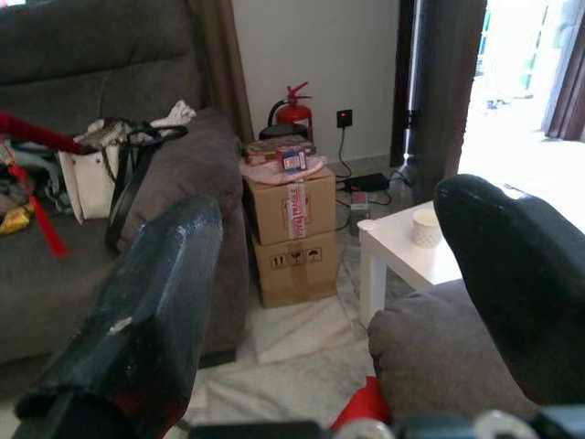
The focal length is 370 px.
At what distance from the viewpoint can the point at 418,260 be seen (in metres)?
0.801

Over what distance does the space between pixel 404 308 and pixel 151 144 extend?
29.64 inches

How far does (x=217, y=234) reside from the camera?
0.095m

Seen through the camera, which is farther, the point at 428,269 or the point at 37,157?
the point at 37,157

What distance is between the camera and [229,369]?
3.330 feet

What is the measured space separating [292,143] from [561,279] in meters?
1.148

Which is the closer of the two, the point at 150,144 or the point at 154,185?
the point at 154,185

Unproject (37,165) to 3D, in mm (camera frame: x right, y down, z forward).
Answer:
(-626, -119, 901)

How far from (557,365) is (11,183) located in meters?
1.095

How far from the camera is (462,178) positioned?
0.297 feet

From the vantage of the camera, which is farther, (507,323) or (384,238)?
(384,238)

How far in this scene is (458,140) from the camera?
0.962 metres

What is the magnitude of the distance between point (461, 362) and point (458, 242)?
293mm

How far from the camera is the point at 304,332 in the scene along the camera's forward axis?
1.101m

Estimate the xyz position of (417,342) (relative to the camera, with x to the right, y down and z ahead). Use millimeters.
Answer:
(125, 127, 363)

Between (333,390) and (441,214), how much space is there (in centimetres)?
94.8

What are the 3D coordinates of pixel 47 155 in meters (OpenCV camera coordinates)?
(-0.602, -0.147, 0.906)

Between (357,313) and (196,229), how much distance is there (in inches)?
44.78

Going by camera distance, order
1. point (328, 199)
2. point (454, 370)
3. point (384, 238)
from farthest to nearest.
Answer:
1. point (328, 199)
2. point (384, 238)
3. point (454, 370)

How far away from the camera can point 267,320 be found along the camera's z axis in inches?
45.47

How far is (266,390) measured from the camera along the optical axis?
949 millimetres

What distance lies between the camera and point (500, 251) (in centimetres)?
7.5

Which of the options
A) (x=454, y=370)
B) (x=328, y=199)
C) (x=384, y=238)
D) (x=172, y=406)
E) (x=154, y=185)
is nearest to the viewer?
(x=172, y=406)
